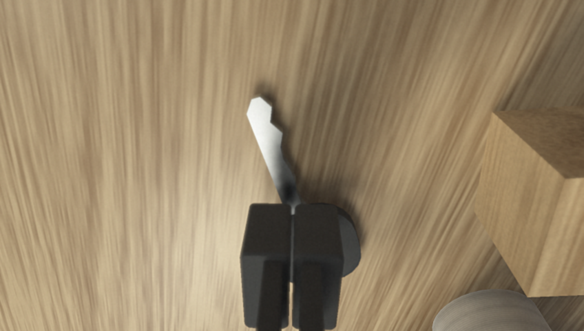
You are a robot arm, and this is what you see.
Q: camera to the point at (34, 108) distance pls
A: Close to 9.0 centimetres.
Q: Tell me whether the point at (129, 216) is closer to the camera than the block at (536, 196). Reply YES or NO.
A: NO
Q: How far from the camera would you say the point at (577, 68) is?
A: It's about 8.1 centimetres away.
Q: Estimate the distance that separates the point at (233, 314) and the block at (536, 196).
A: 9.6 centimetres
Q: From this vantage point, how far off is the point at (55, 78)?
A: Close to 8.6 centimetres.
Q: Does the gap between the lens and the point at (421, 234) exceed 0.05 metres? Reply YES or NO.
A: YES
